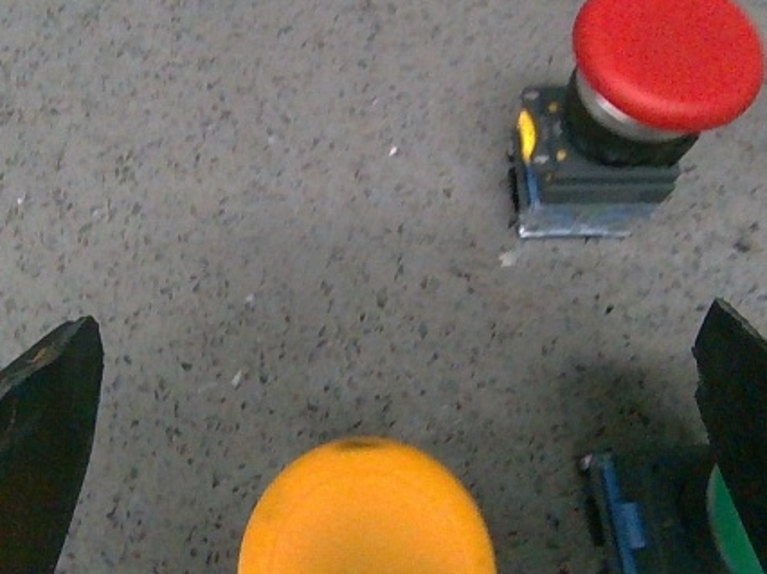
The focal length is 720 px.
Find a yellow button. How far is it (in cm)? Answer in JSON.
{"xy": [366, 524], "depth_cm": 10.5}
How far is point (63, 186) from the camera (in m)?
0.214
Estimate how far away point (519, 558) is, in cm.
16.7
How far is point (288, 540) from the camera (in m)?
0.104
